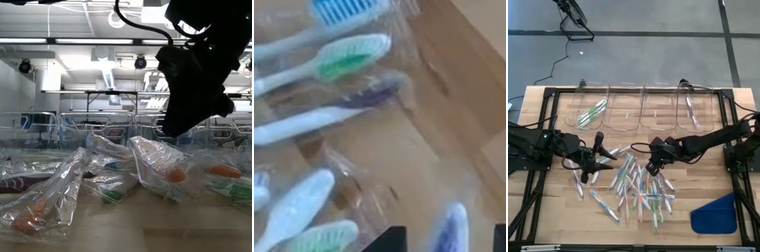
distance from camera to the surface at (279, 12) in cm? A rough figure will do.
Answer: 20 cm
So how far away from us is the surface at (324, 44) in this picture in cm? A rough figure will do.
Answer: 19 cm
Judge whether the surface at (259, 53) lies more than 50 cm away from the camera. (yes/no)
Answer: No
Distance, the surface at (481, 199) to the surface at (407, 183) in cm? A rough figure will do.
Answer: 3 cm
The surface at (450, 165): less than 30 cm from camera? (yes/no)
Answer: Yes
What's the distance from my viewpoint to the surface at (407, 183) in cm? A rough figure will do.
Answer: 17 cm
